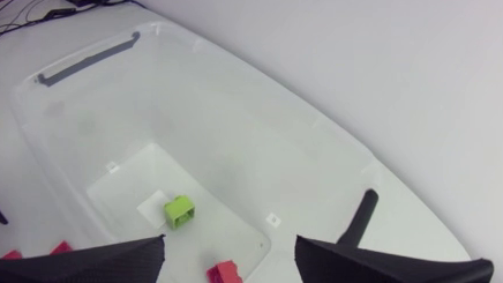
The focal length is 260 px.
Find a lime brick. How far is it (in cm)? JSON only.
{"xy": [179, 211], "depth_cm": 29.1}
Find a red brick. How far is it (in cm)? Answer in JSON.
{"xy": [224, 276], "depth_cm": 25.3}
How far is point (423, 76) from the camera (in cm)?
32.8
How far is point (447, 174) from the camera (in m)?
0.380
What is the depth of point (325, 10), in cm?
37.9
